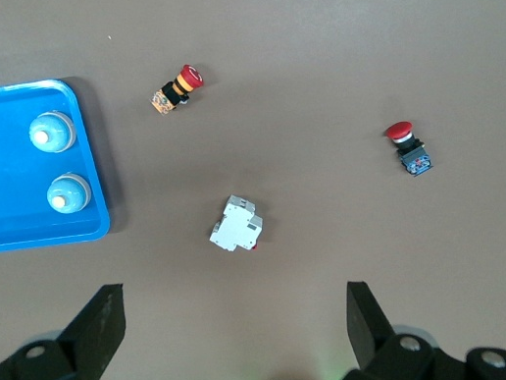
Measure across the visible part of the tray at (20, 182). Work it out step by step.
Real span: about 26.7 cm
Edges: (9, 86), (28, 247)
Span in the image = sqrt((28 - 9)^2 + (247 - 86)^2) = 162 px
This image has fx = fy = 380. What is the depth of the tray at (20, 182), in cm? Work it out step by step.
Depth = focal length * real span / span in the image = 380 * 26.7 / 162 = 62.6 cm
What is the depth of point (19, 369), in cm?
9.7
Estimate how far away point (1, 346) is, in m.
0.730
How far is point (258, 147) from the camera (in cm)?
59.6
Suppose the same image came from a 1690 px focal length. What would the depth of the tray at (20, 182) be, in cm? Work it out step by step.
Depth = focal length * real span / span in the image = 1690 * 26.7 / 162 = 278.5 cm
